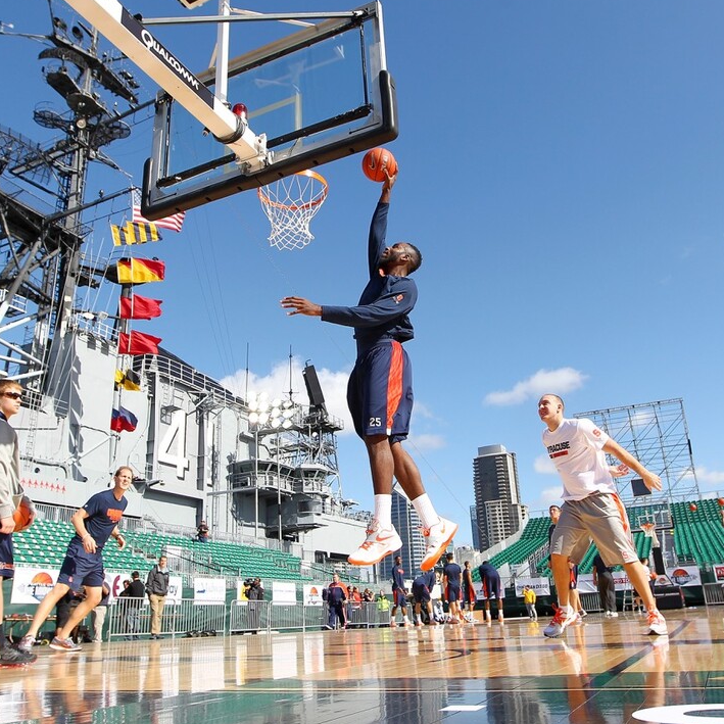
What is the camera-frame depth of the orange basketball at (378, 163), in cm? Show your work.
Edge pixels: (361, 165), (398, 165)
Real span across the line of sight ≈ 29.6 cm
Span in pixels = 398 − 361 = 37 px
Focal length ≈ 640 px
Depth = focal length × real span ÷ span in pixels = 640 × 29.6 ÷ 37 = 512.0 cm
